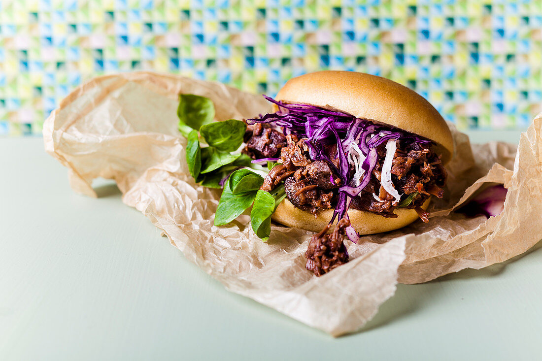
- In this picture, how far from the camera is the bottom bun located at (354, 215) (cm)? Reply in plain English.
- The range from the camera to the bottom bun located at (354, 215) is 40.8 cm.
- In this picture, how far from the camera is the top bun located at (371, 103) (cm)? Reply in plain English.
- The range from the camera to the top bun located at (371, 103) is 40.9 cm.
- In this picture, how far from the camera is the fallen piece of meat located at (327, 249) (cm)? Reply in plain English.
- The range from the camera to the fallen piece of meat located at (327, 249) is 37.4 cm.
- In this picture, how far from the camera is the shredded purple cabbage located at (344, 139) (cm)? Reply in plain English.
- The range from the camera to the shredded purple cabbage located at (344, 139) is 41.2 cm.
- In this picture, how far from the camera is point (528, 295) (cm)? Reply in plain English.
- The range from the camera to point (528, 295) is 36.3 cm.
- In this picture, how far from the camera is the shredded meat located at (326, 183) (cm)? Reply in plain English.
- The range from the camera to the shredded meat located at (326, 183) is 40.7 cm.
